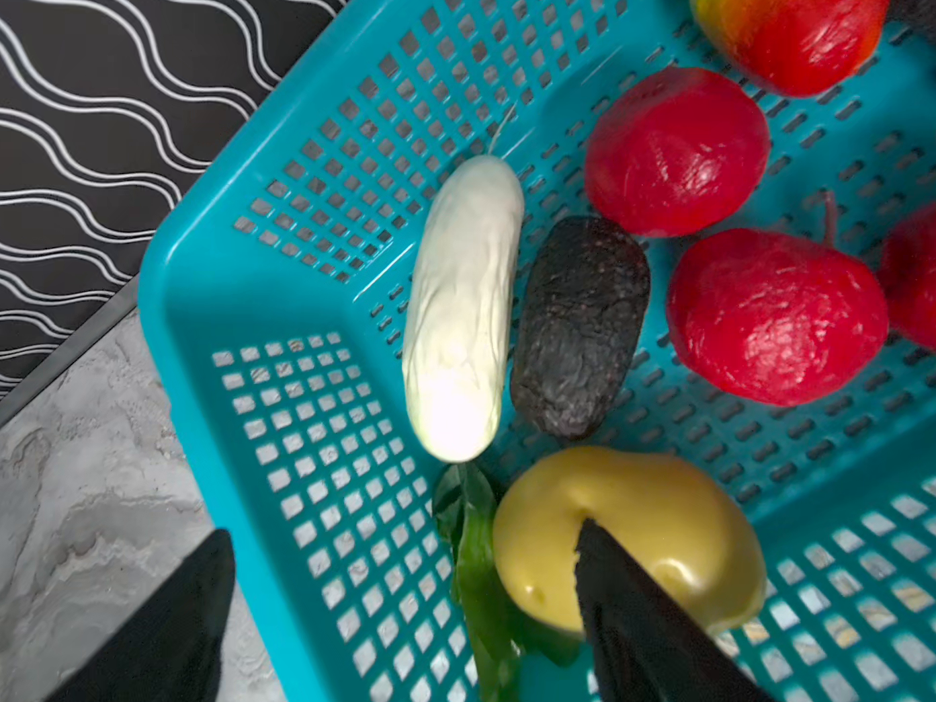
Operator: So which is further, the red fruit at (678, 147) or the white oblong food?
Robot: The white oblong food
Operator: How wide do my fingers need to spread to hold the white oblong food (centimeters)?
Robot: Roughly 4.3 centimetres
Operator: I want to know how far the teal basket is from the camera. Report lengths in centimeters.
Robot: Roughly 15.6 centimetres
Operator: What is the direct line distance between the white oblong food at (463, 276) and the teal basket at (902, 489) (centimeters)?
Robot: Roughly 16.8 centimetres
